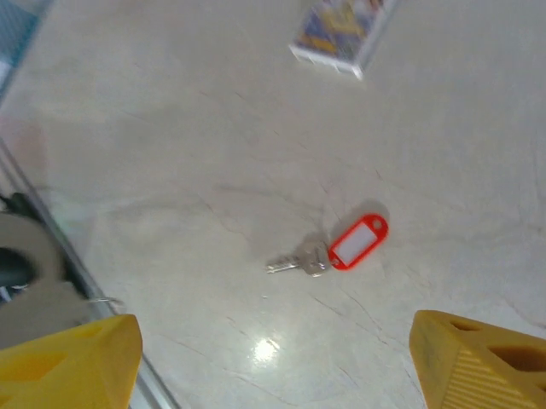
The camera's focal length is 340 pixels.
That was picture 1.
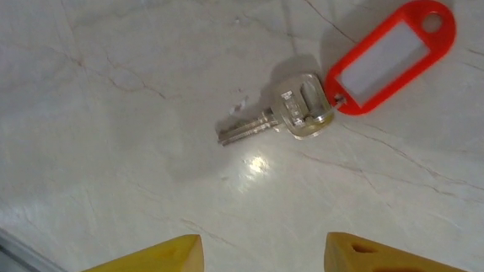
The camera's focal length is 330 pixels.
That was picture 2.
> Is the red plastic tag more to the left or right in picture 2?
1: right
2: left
1
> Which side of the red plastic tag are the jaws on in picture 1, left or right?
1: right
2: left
2
